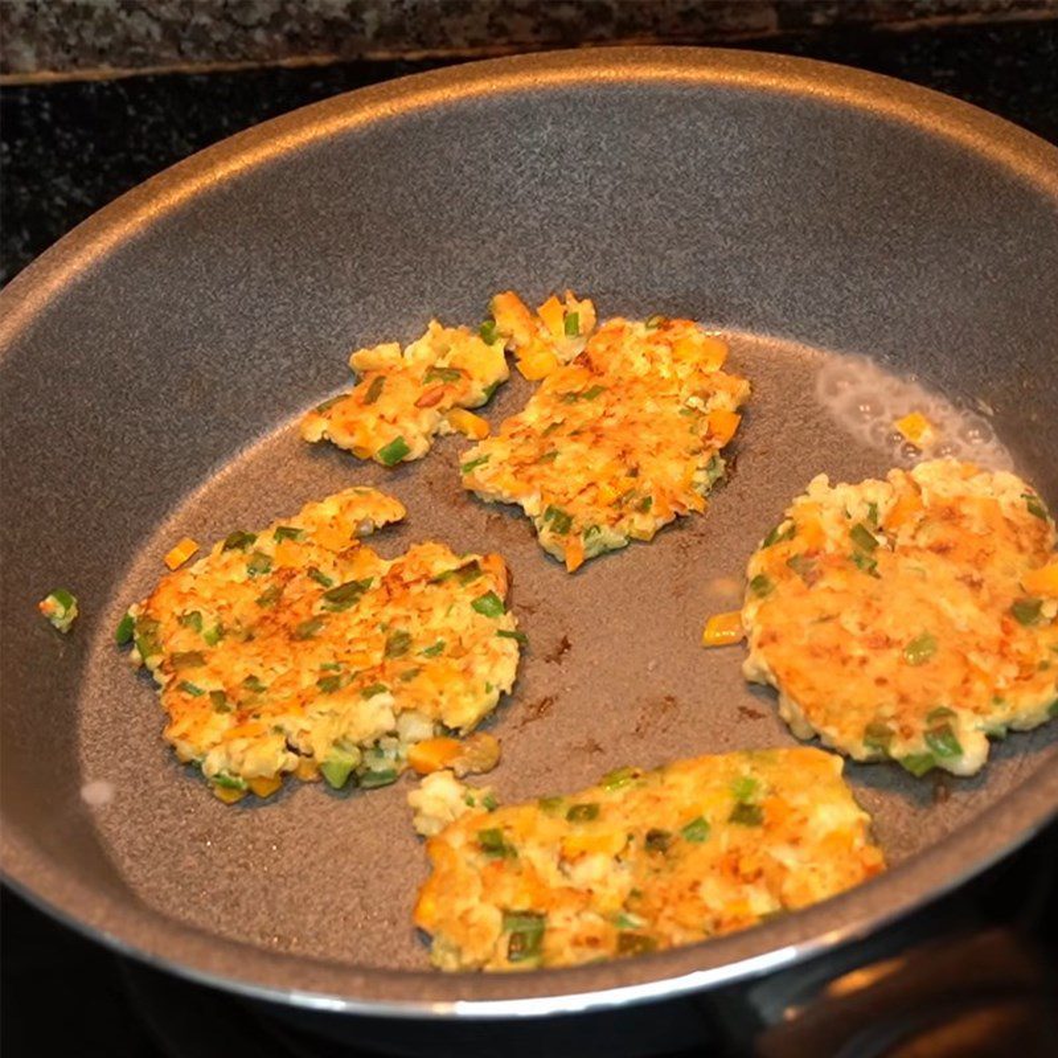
Q: am i right that the small oatmeal fritter near x=642, y=858 is further from camera than the spot at pixel x=50, y=24
Reply YES or NO.
A: NO
Q: Could you figure out which of the spot at pixel x=790, y=497 and the spot at pixel x=1015, y=886 is farther away? Answer in a sentence.
A: Seen from the camera, of the spot at pixel x=790, y=497 and the spot at pixel x=1015, y=886 the further one is the spot at pixel x=790, y=497.
Q: What is the true 3D distance from the spot at pixel x=967, y=570 to the small oatmeal fritter near x=642, y=858? Answer in a sentence.
A: The actual distance between the spot at pixel x=967, y=570 and the small oatmeal fritter near x=642, y=858 is close to 97mm.
Q: How far away does the spot at pixel x=967, y=570 sit from the point where this was shot? Tell me briefly.
A: The camera depth at the spot at pixel x=967, y=570 is 466mm.
Q: what is distance between the spot at pixel x=50, y=24 and the spot at pixel x=1015, y=886
Answer in a sentence.
A: The estimated distance from the spot at pixel x=1015, y=886 to the spot at pixel x=50, y=24 is 317mm.
